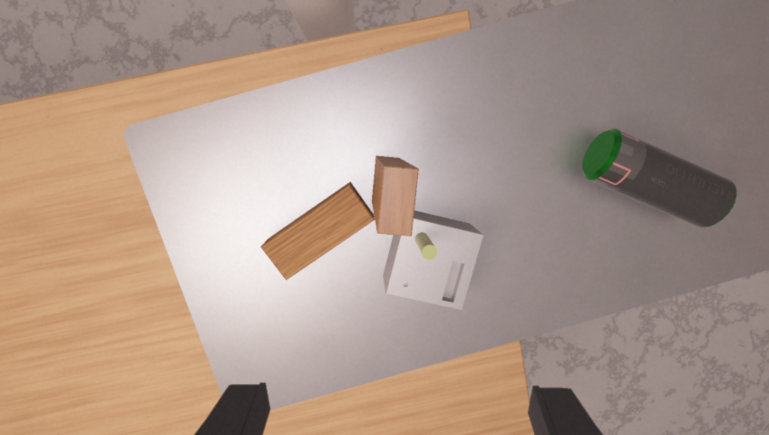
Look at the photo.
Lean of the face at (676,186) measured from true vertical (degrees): 82°
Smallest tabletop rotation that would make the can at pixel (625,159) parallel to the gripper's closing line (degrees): 23°
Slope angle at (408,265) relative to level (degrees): 0°
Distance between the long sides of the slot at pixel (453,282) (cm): 1 cm
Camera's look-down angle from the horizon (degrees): 79°
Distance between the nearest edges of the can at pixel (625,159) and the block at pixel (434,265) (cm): 12 cm
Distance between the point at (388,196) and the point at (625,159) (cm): 24 cm
